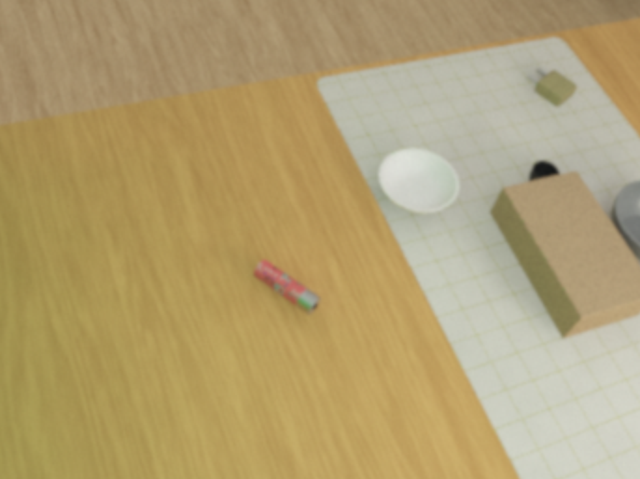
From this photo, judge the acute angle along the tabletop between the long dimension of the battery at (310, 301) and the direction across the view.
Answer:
36°
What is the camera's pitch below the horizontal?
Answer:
54°
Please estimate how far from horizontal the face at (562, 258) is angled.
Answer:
0°
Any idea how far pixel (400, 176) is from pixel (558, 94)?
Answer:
262 mm
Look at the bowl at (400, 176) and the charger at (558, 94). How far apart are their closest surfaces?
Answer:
211 mm
